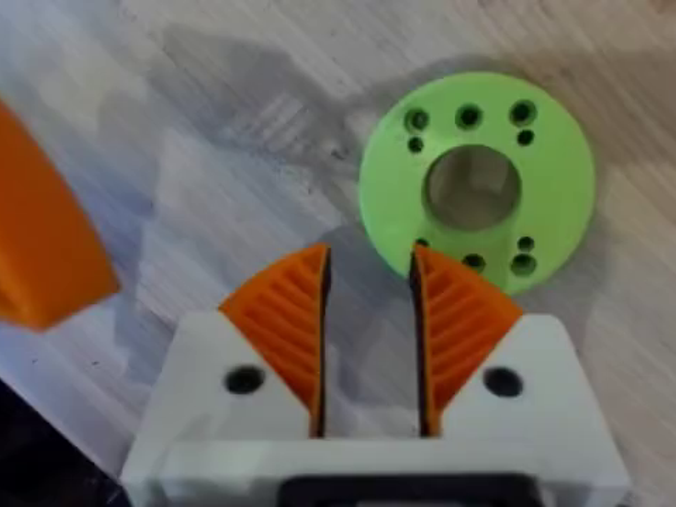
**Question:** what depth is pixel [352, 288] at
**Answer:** 9.6 inches

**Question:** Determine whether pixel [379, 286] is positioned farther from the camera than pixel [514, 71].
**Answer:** yes

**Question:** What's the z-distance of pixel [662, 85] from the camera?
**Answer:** 7.5 inches

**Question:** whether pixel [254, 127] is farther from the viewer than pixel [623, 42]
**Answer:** yes

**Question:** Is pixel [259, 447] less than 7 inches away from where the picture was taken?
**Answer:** yes

